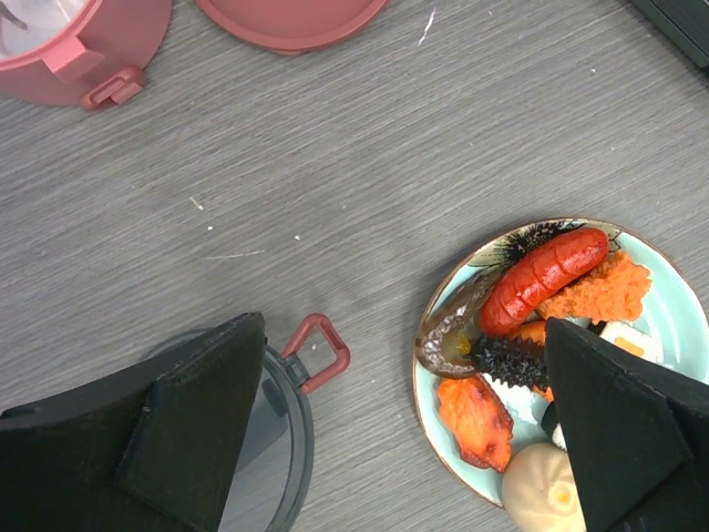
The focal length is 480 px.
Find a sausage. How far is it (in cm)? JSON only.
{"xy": [563, 259], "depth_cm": 28.5}
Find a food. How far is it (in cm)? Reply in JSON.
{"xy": [479, 421], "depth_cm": 29.9}
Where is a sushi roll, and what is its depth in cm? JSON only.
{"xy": [635, 338], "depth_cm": 30.2}
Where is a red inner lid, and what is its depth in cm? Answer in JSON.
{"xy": [289, 27], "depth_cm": 29.7}
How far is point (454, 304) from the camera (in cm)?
29.6
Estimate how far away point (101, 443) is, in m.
0.072
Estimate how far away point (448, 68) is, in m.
0.310
